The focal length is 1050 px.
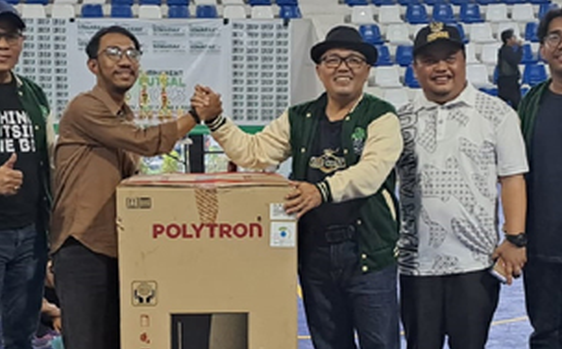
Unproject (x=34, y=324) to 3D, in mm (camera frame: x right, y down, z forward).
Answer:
(-1000, 607, 4242)

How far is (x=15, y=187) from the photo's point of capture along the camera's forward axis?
12.1ft

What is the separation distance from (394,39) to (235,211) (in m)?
13.3

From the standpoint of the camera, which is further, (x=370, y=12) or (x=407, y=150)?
(x=370, y=12)

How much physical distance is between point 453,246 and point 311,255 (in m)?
0.57

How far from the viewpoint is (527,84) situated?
1589 cm

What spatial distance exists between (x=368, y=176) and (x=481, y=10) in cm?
1454

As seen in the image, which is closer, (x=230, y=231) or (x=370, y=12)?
(x=230, y=231)

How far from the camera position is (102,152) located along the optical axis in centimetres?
393

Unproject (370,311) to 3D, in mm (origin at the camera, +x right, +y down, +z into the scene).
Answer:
(346, 528, 4006)

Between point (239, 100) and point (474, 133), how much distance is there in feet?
21.5

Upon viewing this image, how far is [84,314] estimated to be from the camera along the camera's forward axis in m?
3.90

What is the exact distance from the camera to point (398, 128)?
3992 mm

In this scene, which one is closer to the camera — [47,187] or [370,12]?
[47,187]

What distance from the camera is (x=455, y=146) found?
4.11m

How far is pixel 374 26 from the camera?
16776 mm

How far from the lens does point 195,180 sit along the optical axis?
389 cm

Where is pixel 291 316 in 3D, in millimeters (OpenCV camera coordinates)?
(37, 521, 3806)

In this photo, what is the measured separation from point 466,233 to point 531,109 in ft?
2.02

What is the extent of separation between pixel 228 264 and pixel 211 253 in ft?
0.24

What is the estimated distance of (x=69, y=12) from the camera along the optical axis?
51.9 feet
